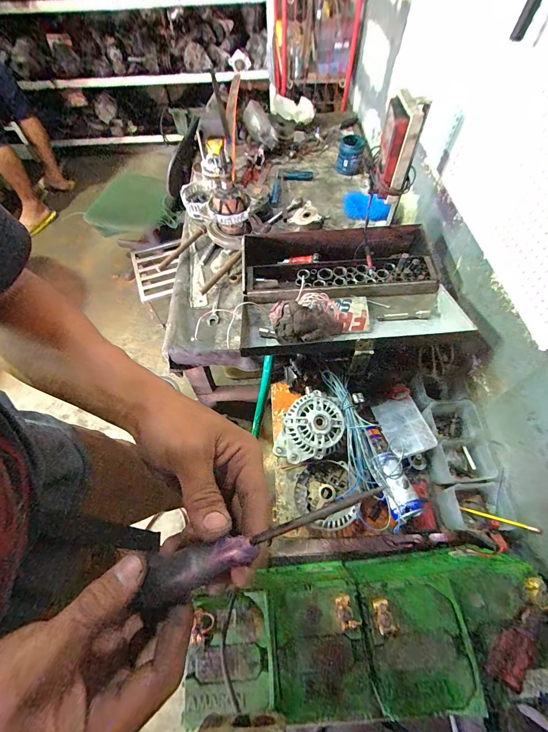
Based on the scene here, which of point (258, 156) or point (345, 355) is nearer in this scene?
point (345, 355)

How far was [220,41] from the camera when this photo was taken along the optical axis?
1894 millimetres

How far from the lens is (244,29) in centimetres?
183.6

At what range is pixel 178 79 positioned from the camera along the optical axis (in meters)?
1.964

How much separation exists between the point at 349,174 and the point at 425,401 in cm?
95.2

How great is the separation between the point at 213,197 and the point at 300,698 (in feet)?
3.635

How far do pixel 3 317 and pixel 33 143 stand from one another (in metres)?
2.581

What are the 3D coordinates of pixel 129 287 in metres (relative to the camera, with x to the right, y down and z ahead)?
(-0.870, -0.471, 1.865)

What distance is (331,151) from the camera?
1.238m

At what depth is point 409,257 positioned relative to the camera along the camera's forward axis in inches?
30.92

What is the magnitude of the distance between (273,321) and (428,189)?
61.8 centimetres

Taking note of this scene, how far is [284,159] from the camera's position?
125.1 cm

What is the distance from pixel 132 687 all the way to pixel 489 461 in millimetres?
745

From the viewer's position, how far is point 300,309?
2.222 feet

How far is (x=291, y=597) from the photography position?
527 millimetres

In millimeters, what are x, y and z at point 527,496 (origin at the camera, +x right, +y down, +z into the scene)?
(481, 248, 586)

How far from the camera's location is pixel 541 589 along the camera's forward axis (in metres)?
0.489

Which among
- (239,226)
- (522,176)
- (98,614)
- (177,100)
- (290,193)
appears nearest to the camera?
(98,614)

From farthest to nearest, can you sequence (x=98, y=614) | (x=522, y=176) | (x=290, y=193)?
(x=290, y=193) → (x=522, y=176) → (x=98, y=614)

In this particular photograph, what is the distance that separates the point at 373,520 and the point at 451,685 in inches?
10.33

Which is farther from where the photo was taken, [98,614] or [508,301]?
[508,301]

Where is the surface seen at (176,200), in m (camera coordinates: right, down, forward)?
(-0.473, -0.800, 1.498)

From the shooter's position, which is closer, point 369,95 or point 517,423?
point 517,423
